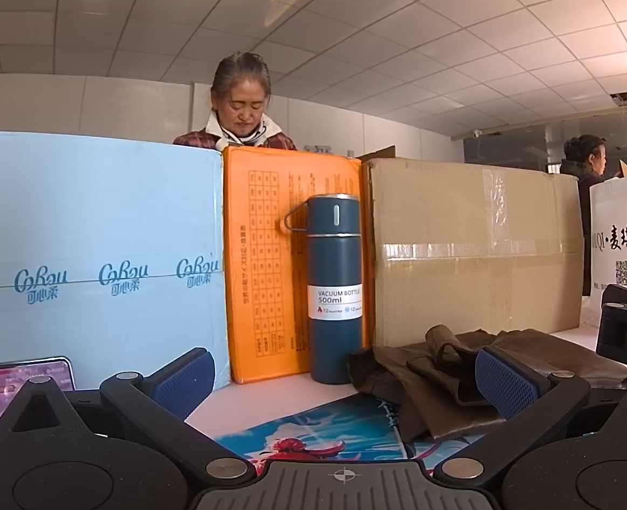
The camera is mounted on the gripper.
Operator: What's the depth of point (194, 103) in this frame? No need to be exact. Reply in plain English.
Robot: From where the picture was taken, point (194, 103) is about 4.0 metres away.
Operator: Estimate how far from the lens point (439, 365) is. No need to be exact. Reply in plain English.
Robot: The estimated depth of point (439, 365) from the camera is 0.4 metres.
Operator: how far away is point (53, 20) from the camera in this shot
No need to be exact. Reply in plain English.
Robot: Point (53, 20) sits 2.3 metres from the camera.
Operator: How far is point (472, 314) away from point (502, 45)? No need to be exact. Reply in plain English.
Robot: The distance separating point (472, 314) and point (502, 45) is roughly 3.5 metres.
